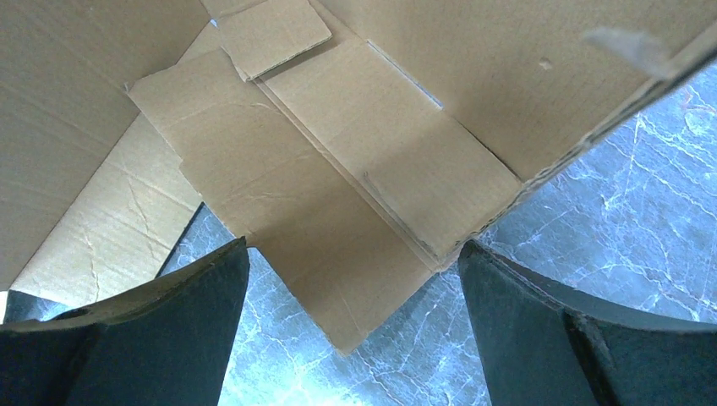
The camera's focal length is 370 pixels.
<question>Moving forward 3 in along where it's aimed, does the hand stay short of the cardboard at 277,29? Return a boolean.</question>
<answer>true</answer>
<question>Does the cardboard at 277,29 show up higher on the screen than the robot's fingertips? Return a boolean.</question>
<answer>true</answer>
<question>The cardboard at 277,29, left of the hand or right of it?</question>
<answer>left</answer>
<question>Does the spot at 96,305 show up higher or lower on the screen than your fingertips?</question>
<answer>lower</answer>
